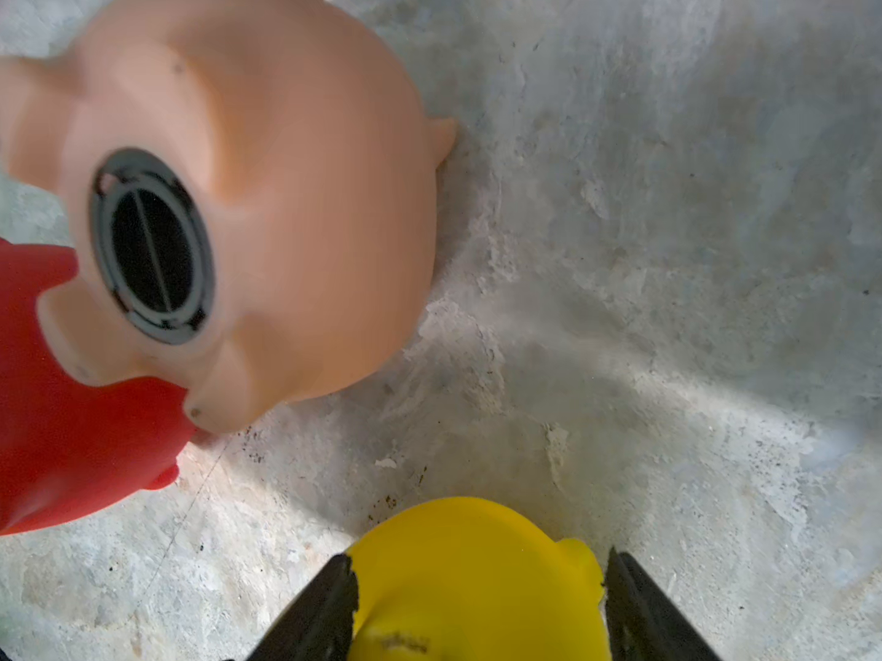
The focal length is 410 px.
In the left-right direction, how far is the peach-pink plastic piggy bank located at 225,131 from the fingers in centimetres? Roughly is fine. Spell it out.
left five centimetres
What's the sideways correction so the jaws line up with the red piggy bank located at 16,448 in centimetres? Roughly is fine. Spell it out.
left sixteen centimetres
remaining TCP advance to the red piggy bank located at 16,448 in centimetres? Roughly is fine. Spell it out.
five centimetres
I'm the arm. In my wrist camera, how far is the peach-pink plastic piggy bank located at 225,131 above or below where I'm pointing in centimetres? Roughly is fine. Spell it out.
up nine centimetres
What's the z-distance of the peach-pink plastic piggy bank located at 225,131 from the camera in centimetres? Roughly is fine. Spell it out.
eight centimetres
